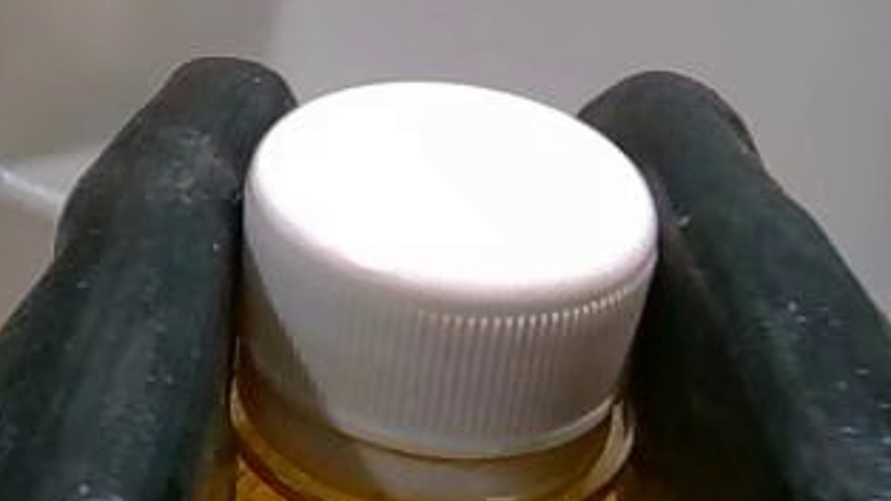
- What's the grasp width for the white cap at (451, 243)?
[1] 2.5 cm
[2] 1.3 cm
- 1
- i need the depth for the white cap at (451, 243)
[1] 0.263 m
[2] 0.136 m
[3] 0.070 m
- 3
